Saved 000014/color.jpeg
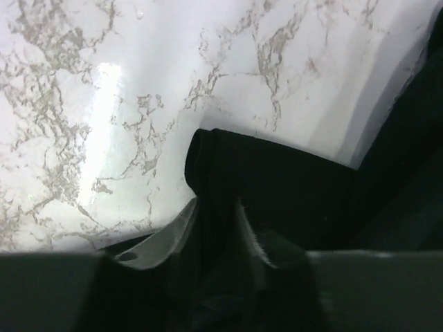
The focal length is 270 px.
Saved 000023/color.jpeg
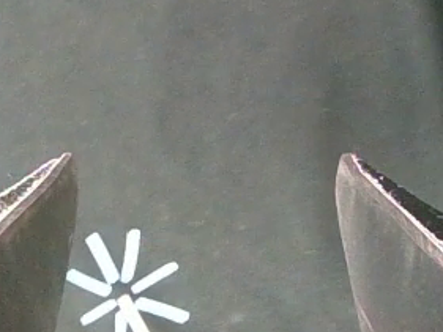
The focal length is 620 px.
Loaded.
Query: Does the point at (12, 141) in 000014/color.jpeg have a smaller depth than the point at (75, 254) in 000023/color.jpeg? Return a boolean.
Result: true
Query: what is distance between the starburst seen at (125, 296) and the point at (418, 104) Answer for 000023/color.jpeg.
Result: 13.9 cm
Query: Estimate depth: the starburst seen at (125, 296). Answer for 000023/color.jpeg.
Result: 25.8 cm
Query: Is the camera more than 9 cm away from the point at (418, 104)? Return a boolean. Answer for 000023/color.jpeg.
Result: true
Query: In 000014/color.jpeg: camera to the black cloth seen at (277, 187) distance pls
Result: 14.3 cm
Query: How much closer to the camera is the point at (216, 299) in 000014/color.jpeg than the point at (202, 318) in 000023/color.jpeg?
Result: 8.9 cm
